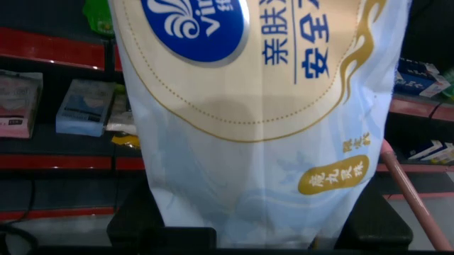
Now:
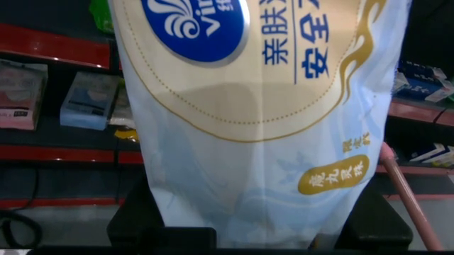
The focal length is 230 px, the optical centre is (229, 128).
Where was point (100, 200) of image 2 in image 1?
[98, 209]
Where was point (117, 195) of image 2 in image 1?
[115, 203]
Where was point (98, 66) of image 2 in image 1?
[94, 67]
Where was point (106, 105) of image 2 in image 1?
[103, 112]
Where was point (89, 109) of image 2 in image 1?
[85, 116]
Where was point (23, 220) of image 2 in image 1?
[19, 233]
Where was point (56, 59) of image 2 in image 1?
[51, 61]
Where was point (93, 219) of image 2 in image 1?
[92, 229]
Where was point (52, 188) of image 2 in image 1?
[49, 199]
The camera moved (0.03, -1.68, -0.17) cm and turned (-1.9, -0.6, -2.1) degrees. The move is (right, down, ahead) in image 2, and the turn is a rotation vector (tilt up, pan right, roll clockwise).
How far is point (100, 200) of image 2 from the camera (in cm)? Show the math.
In image 1: (98, 209)
Lens distortion: small
Without the rotation = (98, 209) rotated by (1.9, 0.6, 2.1) degrees = (100, 195)
Parallax in y = 195 - 200 = -5 px, too small to triangulate
Estimated depth ≈ 92.8 cm
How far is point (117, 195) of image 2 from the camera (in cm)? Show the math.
In image 1: (115, 203)
Lens distortion: small
Without the rotation = (115, 203) rotated by (1.9, 0.6, 2.1) degrees = (117, 190)
Parallax in y = 190 - 195 = -5 px, too small to triangulate
Estimated depth ≈ 94.4 cm
